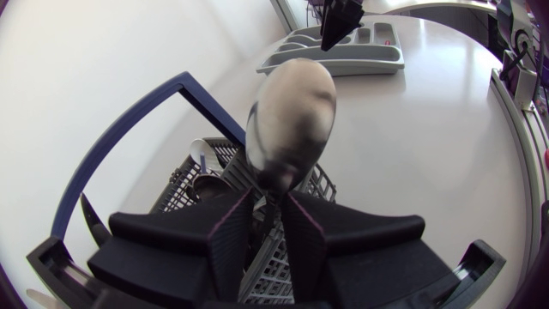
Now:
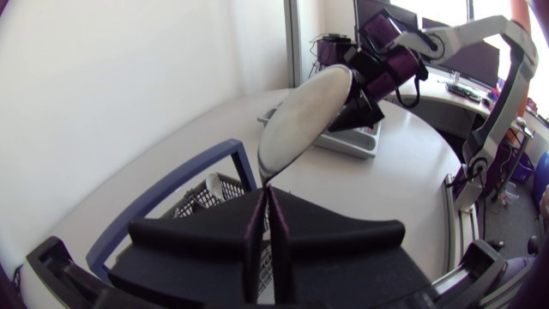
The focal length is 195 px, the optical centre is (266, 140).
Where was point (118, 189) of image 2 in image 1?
[138, 198]
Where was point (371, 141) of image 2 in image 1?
[394, 51]
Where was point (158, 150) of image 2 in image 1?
[168, 144]
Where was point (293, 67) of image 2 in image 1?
[284, 15]
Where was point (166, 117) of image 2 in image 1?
[168, 108]
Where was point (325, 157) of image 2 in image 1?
[346, 84]
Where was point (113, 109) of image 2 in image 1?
[110, 123]
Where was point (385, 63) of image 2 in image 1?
out of view
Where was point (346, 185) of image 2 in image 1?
[382, 109]
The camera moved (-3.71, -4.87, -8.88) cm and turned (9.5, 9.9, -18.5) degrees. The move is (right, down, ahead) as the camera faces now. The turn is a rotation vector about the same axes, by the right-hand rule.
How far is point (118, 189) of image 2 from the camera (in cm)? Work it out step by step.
In image 1: (138, 198)
Lens distortion: too large to triangulate
Depth ≈ 43.9 cm
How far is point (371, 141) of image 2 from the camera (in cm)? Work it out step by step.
In image 1: (394, 51)
Lens distortion: too large to triangulate
Depth ≈ 48.4 cm
